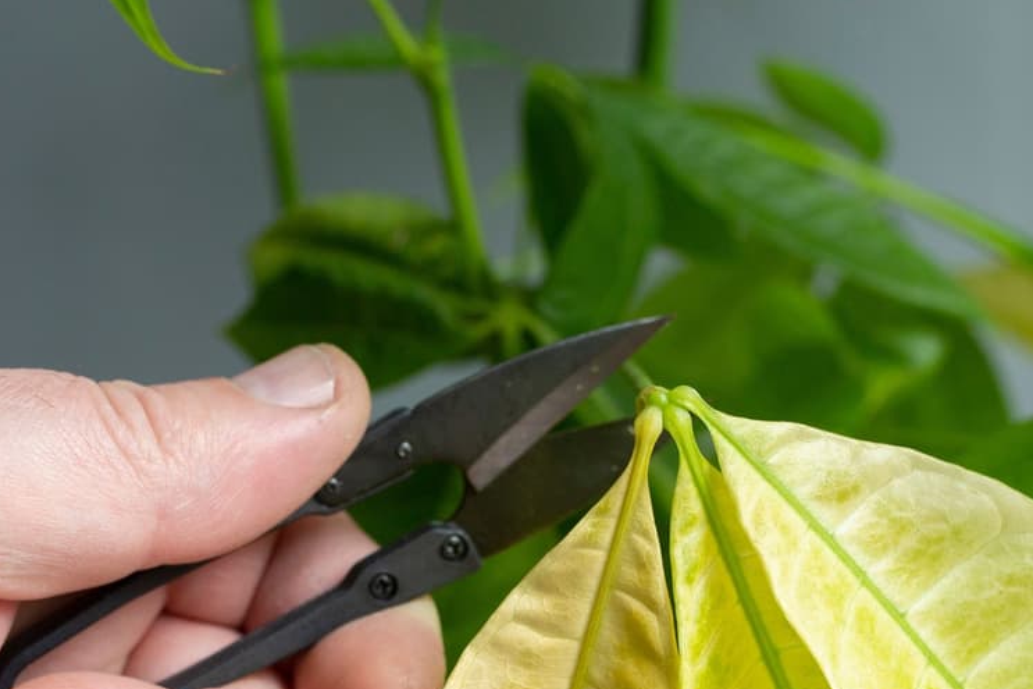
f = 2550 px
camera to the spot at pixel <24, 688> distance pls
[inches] 13.8 in.
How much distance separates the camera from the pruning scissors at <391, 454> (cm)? 33.9 cm.
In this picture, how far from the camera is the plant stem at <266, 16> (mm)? 422 mm.
